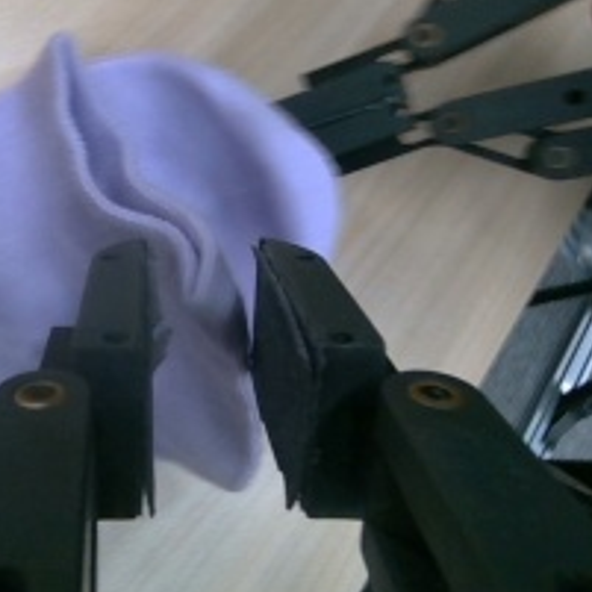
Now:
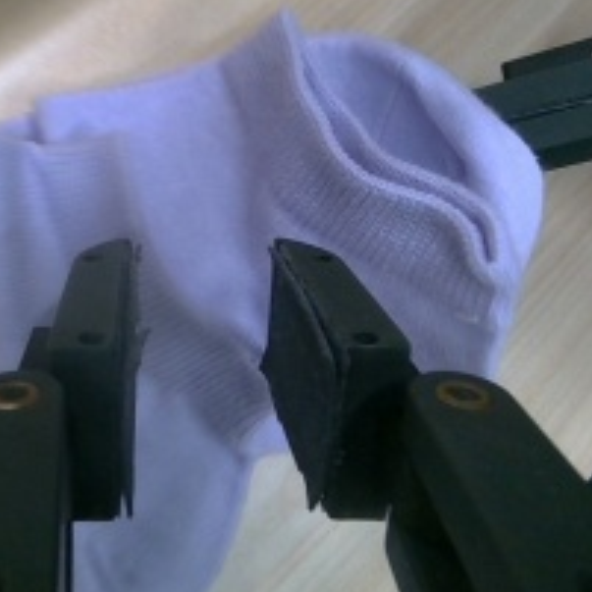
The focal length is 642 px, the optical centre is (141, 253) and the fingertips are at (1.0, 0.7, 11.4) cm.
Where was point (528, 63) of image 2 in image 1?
[324, 73]
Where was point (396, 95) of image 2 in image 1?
[197, 110]
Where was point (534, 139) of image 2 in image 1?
[334, 144]
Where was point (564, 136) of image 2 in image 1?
[358, 140]
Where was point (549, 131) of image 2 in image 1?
[345, 135]
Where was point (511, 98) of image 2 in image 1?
[308, 107]
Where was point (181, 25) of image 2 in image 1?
out of view
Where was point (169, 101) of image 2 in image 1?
out of view
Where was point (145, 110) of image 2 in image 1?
out of view
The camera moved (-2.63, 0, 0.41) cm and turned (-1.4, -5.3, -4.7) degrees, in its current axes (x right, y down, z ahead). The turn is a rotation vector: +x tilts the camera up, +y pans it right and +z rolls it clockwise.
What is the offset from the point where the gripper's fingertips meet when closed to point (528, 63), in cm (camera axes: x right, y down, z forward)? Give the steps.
Match in image 1: (324, 73)
Lens distortion: small
Corrected for the turn = (324, 73) rotated by (1.4, 5.3, 4.7) degrees = (407, 69)
Disparity in x = 407 − 528 = -121 px
Pixels from centre = 407 − 141 = 266 px
Depth = (focal length × move right − pixels from centre × move ahead) / disparity = (642 × (-2.63) − 266 × 0.41) / (-121) = (-1688.46 − 109.06) / (-121) = -1797.52 / (-121) = 14.9 cm
Right of the camera = (x − centre x) × depth / focal length = (528 − 141) × 14.9 / 642 = 9.0 cm
Down from the camera = (y − centre y) × depth / focal length = (63 − 253) × 14.9 / 642 = -4.4 cm
From the fingertips = (right, down, depth) − fingertips = (9.0, -4.4, 14.9) − (1.0, 0.7, 11.4) = (8.0, -5.1, 3.5) cm
Between the fingers? no
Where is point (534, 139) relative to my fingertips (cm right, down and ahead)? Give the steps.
Match in image 1: (334, 144)
Lens distortion: small
Corrected for the turn = (334, 144) rotated by (1.4, 5.3, 4.7) degrees = (411, 143)
Disparity in x = 411 − 534 = -123 px
Pixels from centre = 411 − 141 = 270 px
Depth = (focal length × move right − pixels from centre × move ahead) / disparity = (642 × (-2.63) − 270 × 0.41) / (-123) = (-1688.46 − 110.7) / (-123) = -1799.16 / (-123) = 14.6 cm
Right of the camera = (x − centre x) × depth / focal length = (534 − 141) × 14.6 / 642 = 8.9 cm
Down from the camera = (y − centre y) × depth / focal length = (139 − 253) × 14.6 / 642 = -2.6 cm
From the fingertips = (right, down, depth) − fingertips = (8.9, -2.6, 14.6) − (1.0, 0.7, 11.4) = (7.9, -3.3, 3.2) cm
Between the fingers? no
